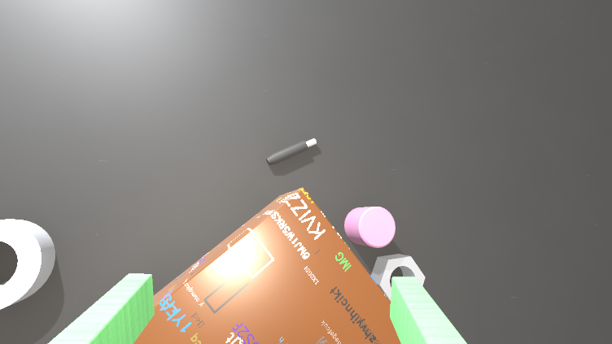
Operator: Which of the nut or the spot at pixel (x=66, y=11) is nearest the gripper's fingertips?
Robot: The nut.
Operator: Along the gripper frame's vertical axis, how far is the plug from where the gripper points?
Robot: Up: 2.9 cm.
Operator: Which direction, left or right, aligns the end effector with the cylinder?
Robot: Right.
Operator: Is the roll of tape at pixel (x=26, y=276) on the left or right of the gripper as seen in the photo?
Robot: Left.
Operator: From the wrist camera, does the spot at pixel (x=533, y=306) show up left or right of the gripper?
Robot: Right.
